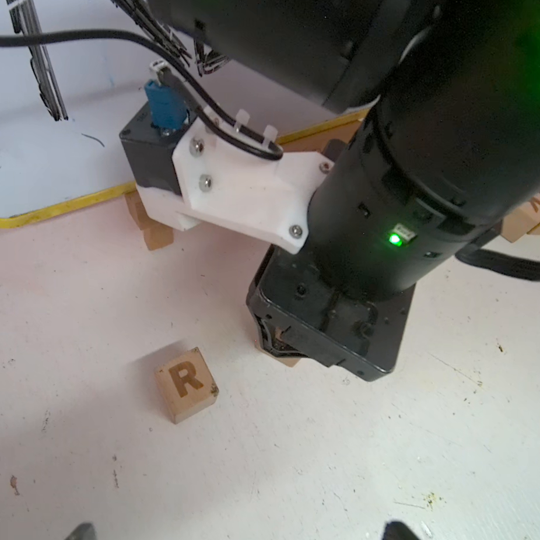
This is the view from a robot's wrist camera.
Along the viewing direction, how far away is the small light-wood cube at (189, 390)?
That's 22.8 centimetres.
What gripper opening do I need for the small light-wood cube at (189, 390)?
Just about 3.0 centimetres.
